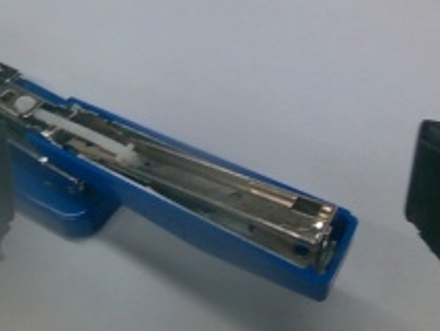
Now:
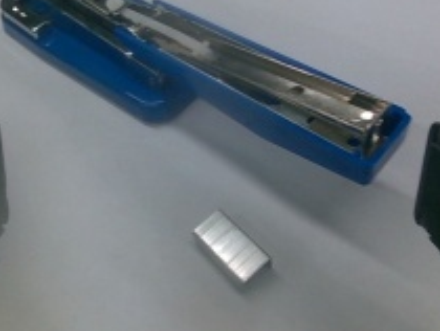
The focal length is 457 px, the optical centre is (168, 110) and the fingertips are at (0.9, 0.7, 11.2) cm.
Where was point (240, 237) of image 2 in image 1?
out of view
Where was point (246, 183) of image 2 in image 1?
[186, 302]
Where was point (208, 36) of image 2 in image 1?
[132, 138]
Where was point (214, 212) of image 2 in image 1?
out of view
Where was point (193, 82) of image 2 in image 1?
[118, 191]
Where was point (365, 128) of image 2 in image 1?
[315, 240]
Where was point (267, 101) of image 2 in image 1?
[202, 210]
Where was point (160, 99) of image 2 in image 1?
[81, 209]
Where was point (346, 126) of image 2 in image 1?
[293, 237]
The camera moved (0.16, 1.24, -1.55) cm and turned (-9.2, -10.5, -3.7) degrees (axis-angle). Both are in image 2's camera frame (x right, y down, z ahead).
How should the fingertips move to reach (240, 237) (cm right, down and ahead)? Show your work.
Same point in image 1: out of view, so can't triangulate
Estimated depth ~ 14.7 cm
Right of the camera = (x - centre x) * depth / focal length = (240 - 168) * 14.7 / 457 = 2.3 cm
Down from the camera = (y - centre y) * depth / focal length = (237 - 110) * 14.7 / 457 = 4.1 cm
Offset = (right, down, depth) - fingertips = (2.3, 4.1, 14.7) - (0.9, 0.7, 11.2) = (1.4, 3.4, 3.5) cm
Would closing now pinch that exact spot? no
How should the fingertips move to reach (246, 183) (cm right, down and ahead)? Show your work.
Same point in image 1: (186, 302)
Lens distortion: small
With the camera's turn undone = (186, 302) rotated by (9.2, 10.5, 3.7) degrees = (258, 227)
Disparity in y = 227 - 183 = 44 px
Pixels from centre = 227 - 110 = 117 px
Depth = (focal length * move down - pixels from centre * move ahead) / disparity = (457 * 1.24 - 117 * (-1.55)) / 44 = (566.68 - (-181.35)) / 44 = 748.03 / 44 = 17.0 cm
Right of the camera = (x - centre x) * depth / focal length = (246 - 168) * 17.0 / 457 = 2.9 cm
Down from the camera = (y - centre y) * depth / focal length = (183 - 110) * 17.0 / 457 = 2.7 cm
Offset = (right, down, depth) - fingertips = (2.9, 2.7, 17.0) - (0.9, 0.7, 11.2) = (2.0, 2.0, 5.8) cm
Would closing now pinch that exact spot? no
